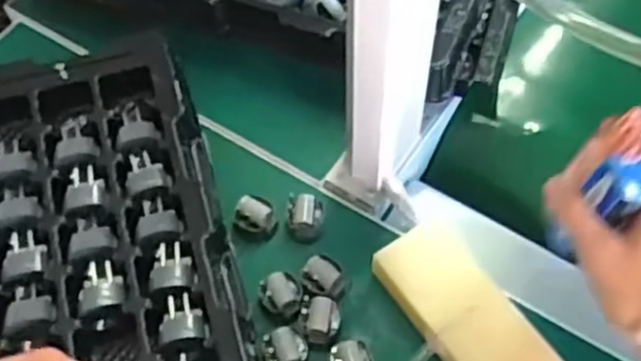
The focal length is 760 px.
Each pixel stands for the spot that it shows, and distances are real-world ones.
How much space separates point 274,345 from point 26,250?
0.493 feet

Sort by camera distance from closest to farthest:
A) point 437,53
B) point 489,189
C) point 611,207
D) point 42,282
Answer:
point 611,207
point 42,282
point 437,53
point 489,189

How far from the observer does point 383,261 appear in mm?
458

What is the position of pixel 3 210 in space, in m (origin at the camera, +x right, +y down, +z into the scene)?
(-0.182, 0.017, 0.457)

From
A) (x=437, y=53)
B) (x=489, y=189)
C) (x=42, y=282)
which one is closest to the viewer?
(x=42, y=282)

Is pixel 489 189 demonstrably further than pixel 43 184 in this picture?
Yes

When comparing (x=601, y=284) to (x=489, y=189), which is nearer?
(x=601, y=284)

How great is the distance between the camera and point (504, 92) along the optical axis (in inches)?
25.21

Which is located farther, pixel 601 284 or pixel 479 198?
pixel 479 198

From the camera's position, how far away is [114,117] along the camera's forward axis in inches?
19.14

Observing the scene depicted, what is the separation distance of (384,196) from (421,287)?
8.1 centimetres

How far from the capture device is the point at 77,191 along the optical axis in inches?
18.32

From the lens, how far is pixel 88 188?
46.8 cm

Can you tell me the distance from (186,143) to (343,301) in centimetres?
13.8

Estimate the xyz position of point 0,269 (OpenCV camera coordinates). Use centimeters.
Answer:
(-17.7, 4.9, 44.2)

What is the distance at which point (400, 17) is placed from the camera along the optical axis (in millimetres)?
370

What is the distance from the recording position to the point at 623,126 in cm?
40.0

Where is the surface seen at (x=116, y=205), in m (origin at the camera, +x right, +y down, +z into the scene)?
(-0.117, 0.014, 0.451)

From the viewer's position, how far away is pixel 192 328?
42.2 centimetres

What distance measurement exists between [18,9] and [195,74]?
0.149 m

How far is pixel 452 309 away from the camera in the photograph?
44.4 centimetres

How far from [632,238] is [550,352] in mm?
84

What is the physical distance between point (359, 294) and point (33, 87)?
0.791 ft
